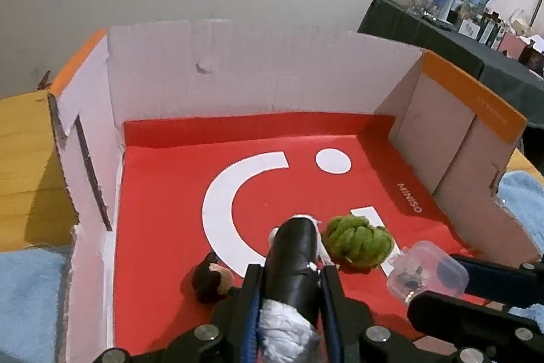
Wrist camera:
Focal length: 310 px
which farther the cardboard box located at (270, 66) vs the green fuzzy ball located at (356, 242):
the cardboard box
